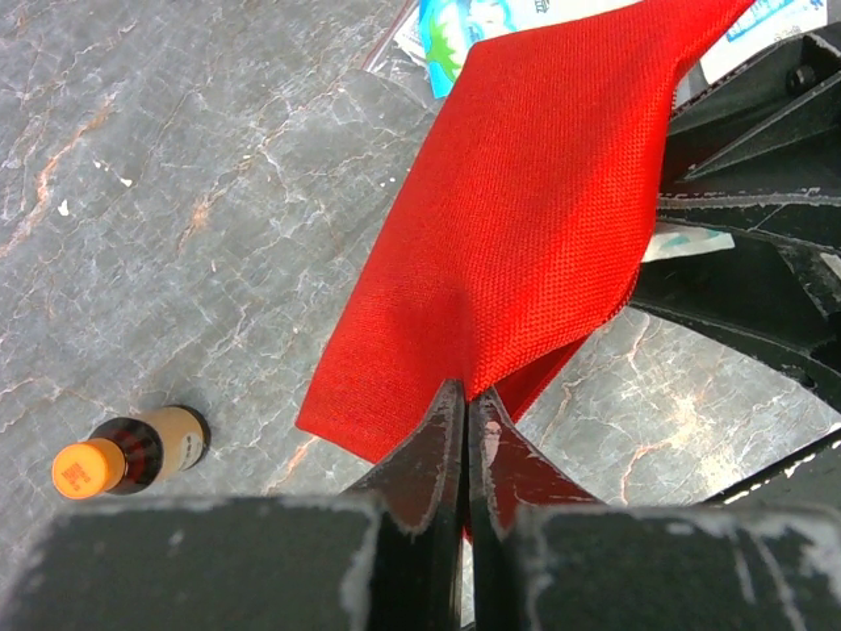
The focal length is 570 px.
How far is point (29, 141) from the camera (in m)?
0.392
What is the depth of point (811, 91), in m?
0.147
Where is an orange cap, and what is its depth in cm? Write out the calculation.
Position in the image: (88, 466)
Endpoints: (82, 442), (95, 495)
Size in pixels = sqrt((95 - 82)**2 + (495 - 442)**2) = 55 px
Physical size ~ 2.8 cm
Distance from the camera = focal length * physical size / size in pixels = 570 * 2.8 / 55 = 29.0 cm
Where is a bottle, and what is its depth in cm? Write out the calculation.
Position in the image: (143, 447)
Endpoints: (53, 470), (207, 437)
Size in pixels = sqrt((207 - 53)**2 + (470 - 437)**2) = 157 px
Physical size ~ 9.3 cm
Distance from the camera = focal length * physical size / size in pixels = 570 * 9.3 / 157 = 33.8 cm
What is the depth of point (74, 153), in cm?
39.2
